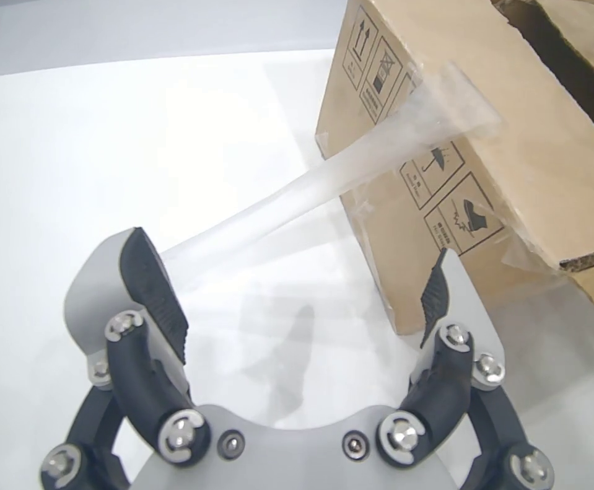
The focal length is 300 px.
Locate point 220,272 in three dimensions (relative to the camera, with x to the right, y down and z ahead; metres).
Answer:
(-0.067, 0.025, 0.263)

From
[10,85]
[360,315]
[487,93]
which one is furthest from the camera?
[10,85]

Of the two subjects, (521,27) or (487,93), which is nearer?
(487,93)

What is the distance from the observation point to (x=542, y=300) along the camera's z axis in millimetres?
293

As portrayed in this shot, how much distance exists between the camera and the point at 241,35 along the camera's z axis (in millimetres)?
1391

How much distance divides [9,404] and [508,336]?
412mm

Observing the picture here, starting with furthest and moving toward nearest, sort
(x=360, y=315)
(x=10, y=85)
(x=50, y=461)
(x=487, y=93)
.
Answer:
(x=10, y=85) > (x=360, y=315) > (x=487, y=93) > (x=50, y=461)

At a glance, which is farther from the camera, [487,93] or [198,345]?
[198,345]

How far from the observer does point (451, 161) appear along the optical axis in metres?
0.156

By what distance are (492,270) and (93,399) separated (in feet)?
0.551

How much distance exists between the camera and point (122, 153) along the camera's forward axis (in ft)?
0.977

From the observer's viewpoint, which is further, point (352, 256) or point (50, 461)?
point (352, 256)

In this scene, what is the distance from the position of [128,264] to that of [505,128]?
0.613ft

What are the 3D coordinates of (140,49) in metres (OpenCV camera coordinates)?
(-0.704, -0.878, 1.261)

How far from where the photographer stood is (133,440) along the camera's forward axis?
8.06 inches

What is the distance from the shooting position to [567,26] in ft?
0.771

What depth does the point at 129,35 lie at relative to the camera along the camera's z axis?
129.6cm

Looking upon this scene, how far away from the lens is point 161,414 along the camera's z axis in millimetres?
62

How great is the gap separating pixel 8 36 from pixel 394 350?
78.18 inches

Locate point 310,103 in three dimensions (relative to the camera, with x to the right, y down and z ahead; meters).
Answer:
(0.017, -0.178, 0.364)

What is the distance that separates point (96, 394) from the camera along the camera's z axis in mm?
76

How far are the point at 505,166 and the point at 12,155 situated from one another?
420mm

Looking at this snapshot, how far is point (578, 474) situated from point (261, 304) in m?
0.308
